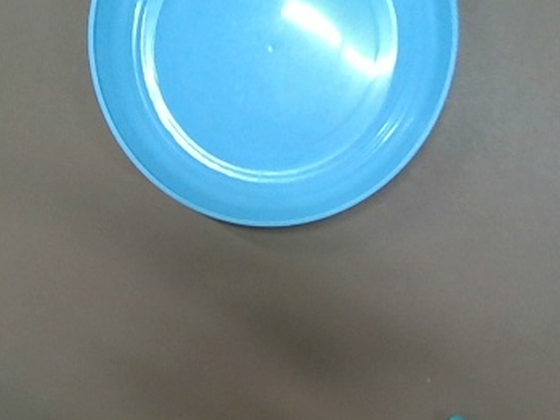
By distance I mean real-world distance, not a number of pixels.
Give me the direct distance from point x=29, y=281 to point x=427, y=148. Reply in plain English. Going straight from point x=29, y=281 to point x=427, y=148 covers 259 millimeters.
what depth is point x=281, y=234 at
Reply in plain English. Point x=281, y=234 has a depth from the camera of 370 millimeters.
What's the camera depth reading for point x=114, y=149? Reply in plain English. The distance between the camera and point x=114, y=149 comes out to 379 millimeters.
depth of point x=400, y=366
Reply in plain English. The depth of point x=400, y=366 is 367 millimeters.
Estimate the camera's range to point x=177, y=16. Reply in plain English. Measured from the camera, point x=177, y=16 is 362 millimeters away.
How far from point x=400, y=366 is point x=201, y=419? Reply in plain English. A string stretched from point x=201, y=419 to point x=400, y=366 would measure 129 millimeters.
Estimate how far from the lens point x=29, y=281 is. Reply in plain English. The depth of point x=29, y=281 is 392 millimeters.
